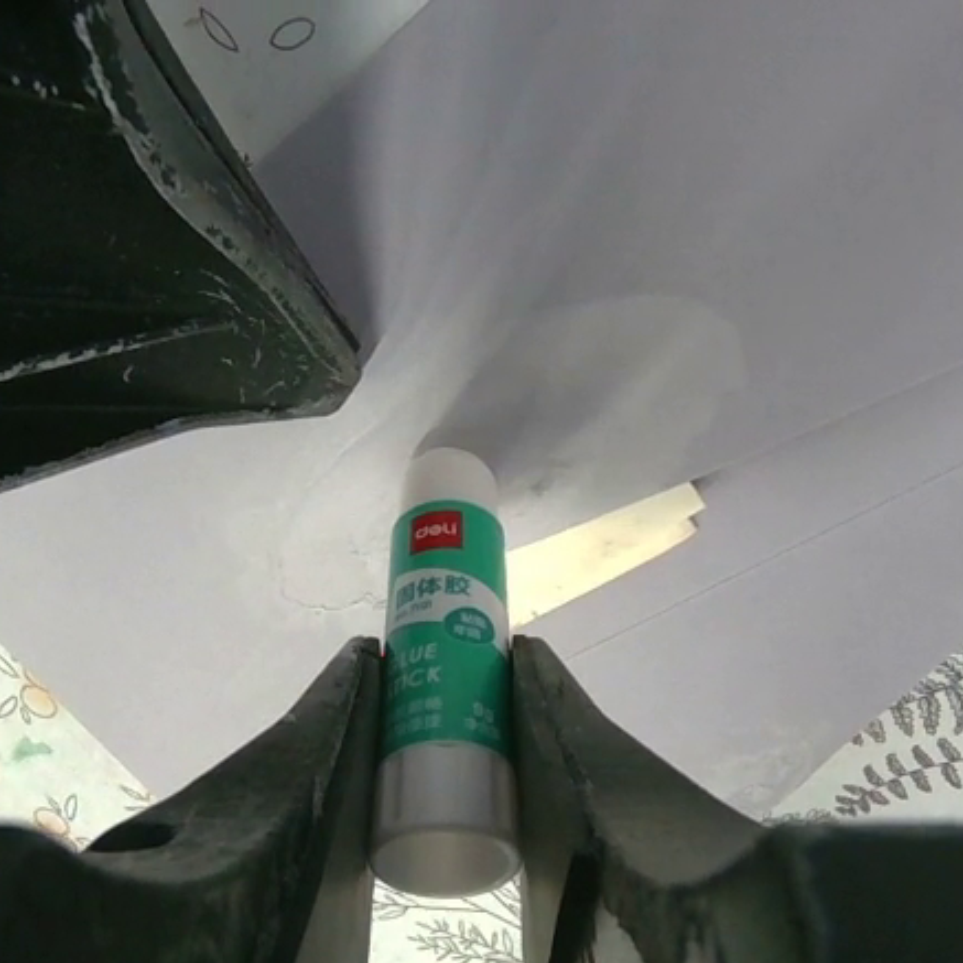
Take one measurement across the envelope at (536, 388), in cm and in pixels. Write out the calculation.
Physical size ≈ 15.3 cm
Edge pixels: (301, 126), (842, 731)
Apparent size = √((842 - 301)² + (731 - 126)²) = 812 px
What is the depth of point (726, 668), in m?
0.19
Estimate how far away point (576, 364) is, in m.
0.17
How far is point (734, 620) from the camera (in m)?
0.18
